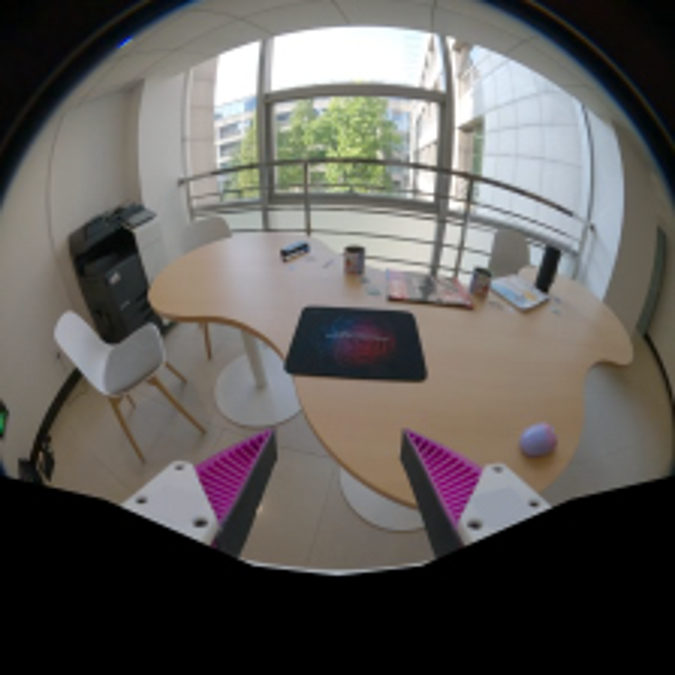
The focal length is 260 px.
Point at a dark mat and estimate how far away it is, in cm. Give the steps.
Position in the image: (360, 345)
Edges: (294, 340), (421, 347)
Size in the image = √((421 - 294)² + (347 - 340)²) = 127 px
True size ≈ 29.3 cm
Depth = focal length · true size / size in the image = 260 · 29.3 / 127 = 60.0 cm
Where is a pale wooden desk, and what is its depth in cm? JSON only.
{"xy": [272, 302], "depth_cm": 74.1}
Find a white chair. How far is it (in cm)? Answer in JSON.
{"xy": [119, 360], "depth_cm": 93.5}
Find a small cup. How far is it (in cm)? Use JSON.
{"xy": [357, 266], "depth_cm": 86.4}
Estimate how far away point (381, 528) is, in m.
0.85
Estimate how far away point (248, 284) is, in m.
0.83
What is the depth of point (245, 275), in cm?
89.2
